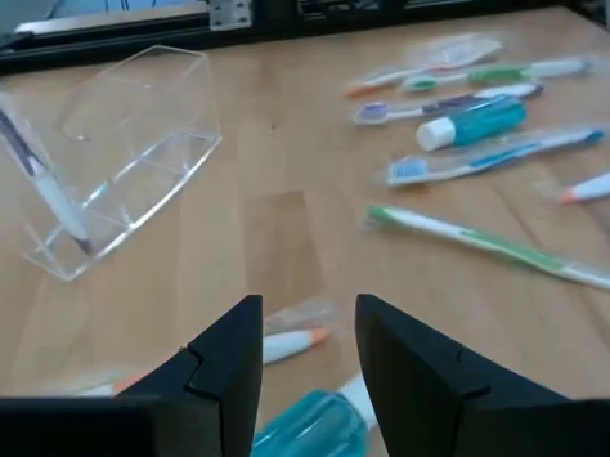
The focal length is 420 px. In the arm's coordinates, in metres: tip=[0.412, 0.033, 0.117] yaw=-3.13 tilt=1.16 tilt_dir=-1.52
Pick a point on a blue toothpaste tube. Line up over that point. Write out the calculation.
Blue toothpaste tube: at (310, 425)
Spot straight below the gripper: (315, 448)
Error right in the image ≈ -0.002 m
Error up in the image ≈ 0.009 m
Image right, in the arm's axes = (cos(yaw), sin(yaw)) = (cos(-3.13), sin(-3.13)) = (-1.000, -0.012)
Image up, in the arm's axes = (-sin(yaw), cos(yaw)) = (0.012, -1.000)
Move = error right · image right + error up · image up = -0.002 · (-1.000, -0.012) + 0.009 · (0.012, -1.000) = (0.002, -0.009) m
New position = tip + move = (0.412, 0.033) + (0.002, -0.009) = (0.414, 0.024) m
Length of the move = √(0.002² + (-0.009)²) = 0.009 m
Lined up to begin with (within 0.02 m)? 0.009 < 0.02, so yes
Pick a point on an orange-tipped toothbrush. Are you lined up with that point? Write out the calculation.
Orange-tipped toothbrush: at (285, 344)
Spot straight below the gripper: (315, 448)
Error right in the image ≈ -0.012 m
Error up in the image ≈ 0.058 m
Image right, in the arm's axes = (cos(yaw), sin(yaw)) = (cos(-3.13), sin(-3.13)) = (-1.000, -0.012)
Image up, in the arm's axes = (-sin(yaw), cos(yaw)) = (0.012, -1.000)
Move = error right · image right + error up · image up = -0.012 · (-1.000, -0.012) + 0.058 · (0.012, -1.000) = (0.013, -0.058) m
New position = tip + move = (0.412, 0.033) + (0.013, -0.058) = (0.425, -0.025) m
Length of the move = √(0.013² + (-0.058)²) = 0.059 m
Lined up (within 0.02 m)? 0.059 ≥ 0.02, so no
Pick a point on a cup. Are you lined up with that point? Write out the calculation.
Cup: at (112, 155)
Spot straight below the gripper: (315, 448)
Error right in the image ≈ -0.162 m
Error up in the image ≈ 0.255 m
Image right, in the arm's axes = (cos(yaw), sin(yaw)) = (cos(-3.13), sin(-3.13)) = (-1.000, -0.012)
Image up, in the arm's axes = (-sin(yaw), cos(yaw)) = (0.012, -1.000)
Move = error right · image right + error up · image up = -0.162 · (-1.000, -0.012) + 0.255 · (0.012, -1.000) = (0.165, -0.253) m
New position = tip + move = (0.412, 0.033) + (0.165, -0.253) = (0.577, -0.220) m
Length of the move = √(0.165² + (-0.253)²) = 0.302 m
Lined up (within 0.02 m)? 0.302 ≥ 0.02, so no
